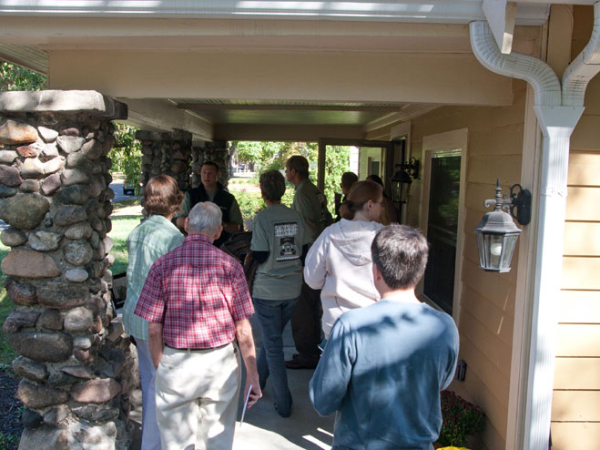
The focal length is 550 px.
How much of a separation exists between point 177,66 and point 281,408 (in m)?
2.42

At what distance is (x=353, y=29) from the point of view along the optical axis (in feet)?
8.90

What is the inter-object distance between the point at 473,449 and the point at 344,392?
2.06 meters

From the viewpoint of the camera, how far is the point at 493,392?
325 cm

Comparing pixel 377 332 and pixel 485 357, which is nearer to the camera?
pixel 377 332

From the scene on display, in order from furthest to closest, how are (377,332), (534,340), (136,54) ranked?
(136,54) > (534,340) > (377,332)

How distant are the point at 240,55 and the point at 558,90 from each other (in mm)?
1727

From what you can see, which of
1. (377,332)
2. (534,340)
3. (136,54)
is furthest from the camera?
(136,54)

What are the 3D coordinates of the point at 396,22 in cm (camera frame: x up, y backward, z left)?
(97, -267, -46)

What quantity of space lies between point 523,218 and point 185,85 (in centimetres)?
203

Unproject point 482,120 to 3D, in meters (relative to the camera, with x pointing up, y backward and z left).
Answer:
(0.68, -3.63, -1.19)

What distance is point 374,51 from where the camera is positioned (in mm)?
3170

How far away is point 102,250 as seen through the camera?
3408mm

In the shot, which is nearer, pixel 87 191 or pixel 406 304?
pixel 406 304

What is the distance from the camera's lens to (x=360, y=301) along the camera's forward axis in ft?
9.93

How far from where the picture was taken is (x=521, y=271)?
2868mm

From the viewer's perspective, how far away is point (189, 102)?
5.55 m

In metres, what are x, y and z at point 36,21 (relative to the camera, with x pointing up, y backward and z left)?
(1.03, -2.78, 1.33)

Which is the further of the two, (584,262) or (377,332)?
(584,262)

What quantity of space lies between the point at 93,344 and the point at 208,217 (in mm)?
1208

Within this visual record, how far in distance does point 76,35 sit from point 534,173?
2.42 meters

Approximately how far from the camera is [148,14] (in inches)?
103

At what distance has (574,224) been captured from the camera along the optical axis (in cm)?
284
